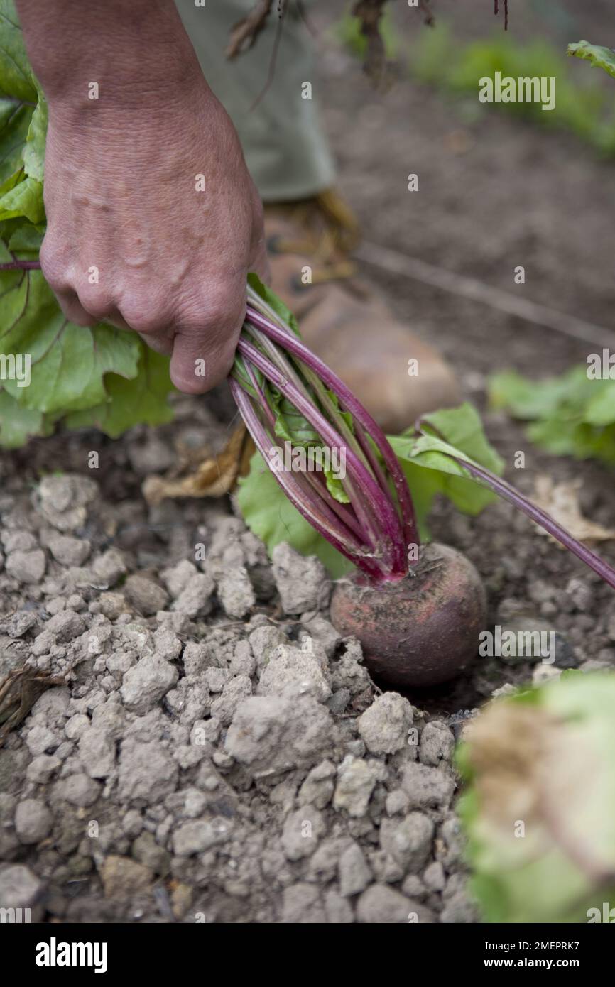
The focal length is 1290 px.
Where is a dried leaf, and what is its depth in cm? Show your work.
Position in the image: (207, 473)
Edges: (147, 501), (253, 450)
Apparent span = sqrt((253 - 147)**2 + (501 - 450)**2) = 118 px
Real span ~ 6.7 cm
Distance from the camera = focal length * real span / apparent span = 1290 * 6.7 / 118 = 73.2 cm
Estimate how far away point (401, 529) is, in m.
0.662
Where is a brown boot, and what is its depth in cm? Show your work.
Position in the image: (351, 314)
Edges: (276, 205), (419, 415)
Apparent span = sqrt((419 - 276)**2 + (415 - 205)**2) = 254 px
Real span ~ 17.0 cm
Distance from the camera = focal length * real span / apparent span = 1290 * 17.0 / 254 = 86.3 cm
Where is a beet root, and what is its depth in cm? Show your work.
Position in the image: (415, 619)
Edges: (341, 633), (485, 599)
Apparent span = sqrt((485 - 341)**2 + (633 - 599)**2) = 148 px
Real span ~ 7.4 cm
Distance from the camera = focal length * real span / apparent span = 1290 * 7.4 / 148 = 64.5 cm
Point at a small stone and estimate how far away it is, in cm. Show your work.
Position in the image: (278, 733)
Edges: (225, 740), (334, 726)
Apparent span = sqrt((334 - 225)**2 + (740 - 726)**2) = 110 px
Real span ~ 4.8 cm
Distance from the camera = focal length * real span / apparent span = 1290 * 4.8 / 110 = 56.3 cm
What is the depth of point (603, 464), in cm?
82.8
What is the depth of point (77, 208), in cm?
60.6
